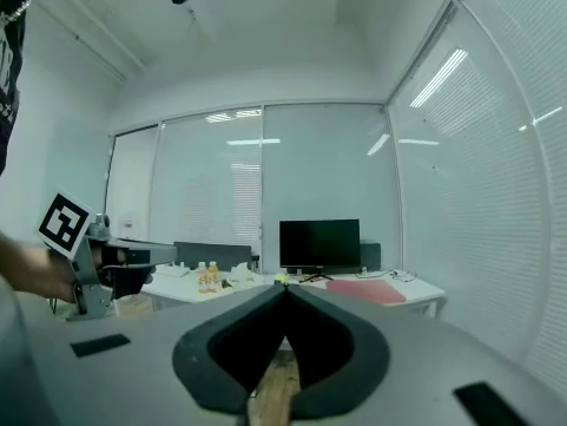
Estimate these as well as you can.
Q1. The dark monitor — how wide is it in reality in cm?
A1. ~35.5 cm.

Q2. From end to end, how long is the dark monitor in cm?
A2. ~61.9 cm.

Q3. Give me the direct distance from the white counter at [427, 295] to the dark monitor at [320, 246]. Answer in cm.
A3. ~79.6 cm.

